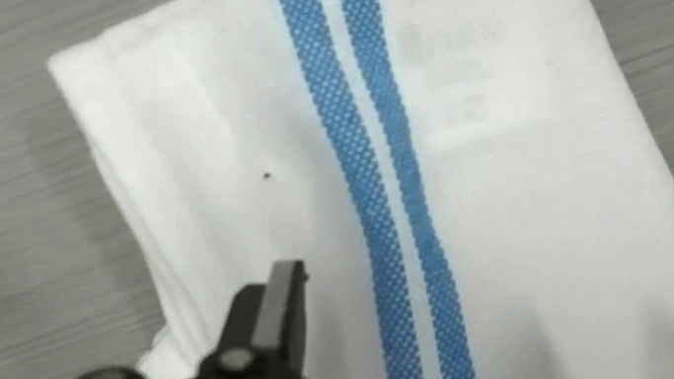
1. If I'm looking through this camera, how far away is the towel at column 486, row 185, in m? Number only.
0.195
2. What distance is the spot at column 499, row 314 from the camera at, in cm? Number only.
19.5
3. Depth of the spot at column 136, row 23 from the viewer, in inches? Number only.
7.6
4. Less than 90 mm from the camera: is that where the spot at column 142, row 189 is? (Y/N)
N
